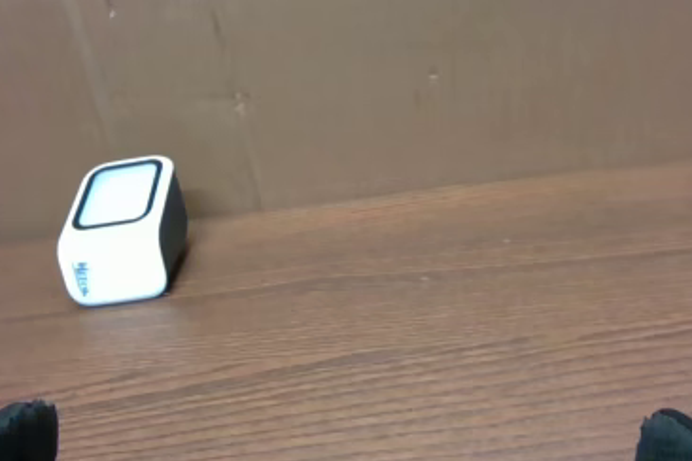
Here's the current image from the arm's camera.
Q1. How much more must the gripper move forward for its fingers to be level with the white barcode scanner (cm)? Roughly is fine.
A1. Around 38 cm forward.

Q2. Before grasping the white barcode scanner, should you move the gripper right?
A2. Nope.

